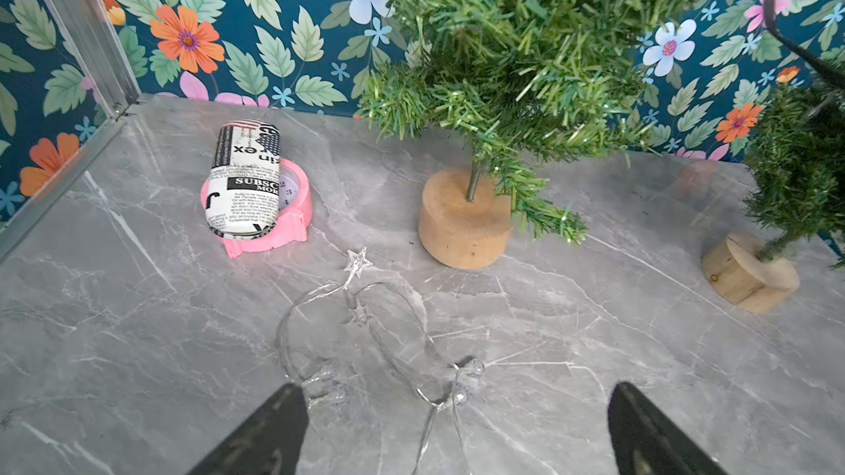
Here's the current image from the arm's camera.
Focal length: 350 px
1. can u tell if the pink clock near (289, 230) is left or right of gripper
left
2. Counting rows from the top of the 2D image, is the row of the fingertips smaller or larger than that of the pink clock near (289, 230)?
larger
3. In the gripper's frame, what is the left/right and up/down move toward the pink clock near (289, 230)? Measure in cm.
19.0 cm left / 10.7 cm down
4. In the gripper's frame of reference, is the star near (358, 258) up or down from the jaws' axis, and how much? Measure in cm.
12.9 cm down
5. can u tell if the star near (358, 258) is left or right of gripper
left
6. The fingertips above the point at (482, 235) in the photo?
no
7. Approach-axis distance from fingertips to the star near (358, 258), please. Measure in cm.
24.6 cm
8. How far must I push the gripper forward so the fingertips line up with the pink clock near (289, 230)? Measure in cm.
26.3 cm
